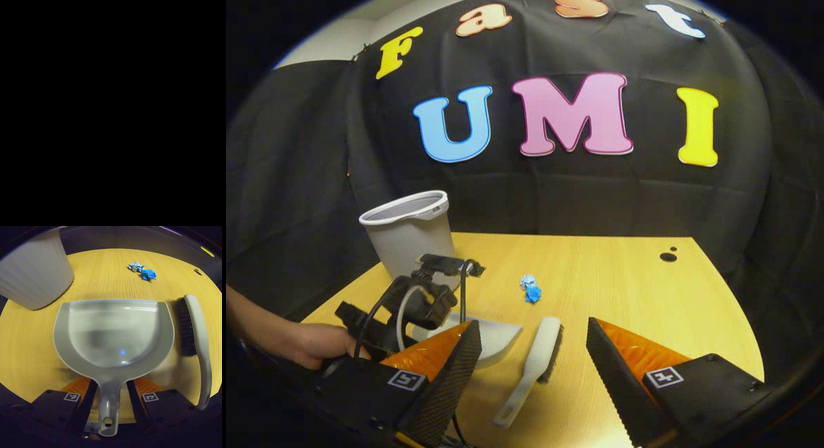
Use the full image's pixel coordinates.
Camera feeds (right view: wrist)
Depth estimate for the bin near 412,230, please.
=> 35.3 cm
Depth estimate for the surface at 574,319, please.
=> 39.2 cm
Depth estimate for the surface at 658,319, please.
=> 34.8 cm
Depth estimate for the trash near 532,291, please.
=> 46.5 cm
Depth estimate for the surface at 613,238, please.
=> 70.6 cm
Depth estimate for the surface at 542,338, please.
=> 31.8 cm
